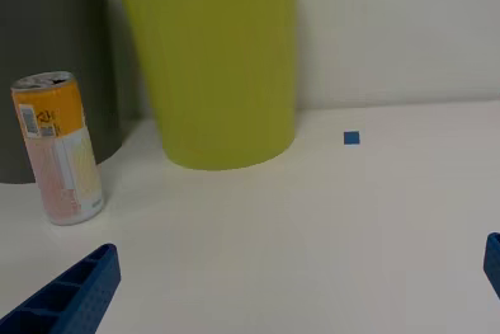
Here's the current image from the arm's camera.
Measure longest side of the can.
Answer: around 139 millimeters
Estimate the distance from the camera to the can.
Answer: 421 millimeters from the camera.
